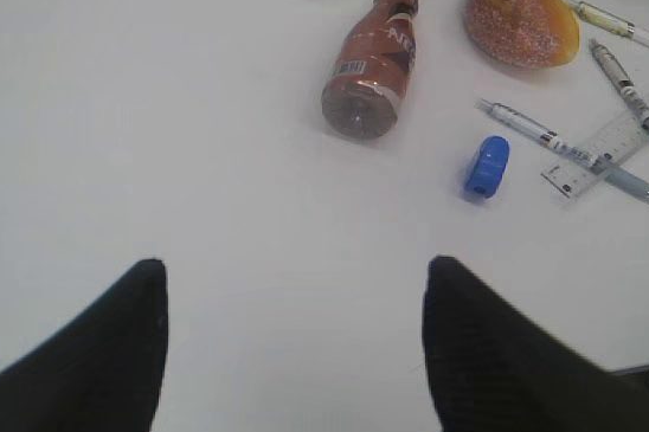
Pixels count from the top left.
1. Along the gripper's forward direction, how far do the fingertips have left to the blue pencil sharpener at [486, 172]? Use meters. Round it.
about 0.26m
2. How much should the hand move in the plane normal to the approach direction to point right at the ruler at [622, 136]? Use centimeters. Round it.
25cm right / 8cm down
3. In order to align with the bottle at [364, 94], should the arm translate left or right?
right
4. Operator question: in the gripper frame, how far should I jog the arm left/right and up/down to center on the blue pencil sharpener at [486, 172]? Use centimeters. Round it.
13cm right / 8cm down
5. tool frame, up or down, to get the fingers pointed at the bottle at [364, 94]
down
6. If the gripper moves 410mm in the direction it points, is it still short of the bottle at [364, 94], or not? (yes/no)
no
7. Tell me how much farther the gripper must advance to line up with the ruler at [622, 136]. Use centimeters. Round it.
about 32cm
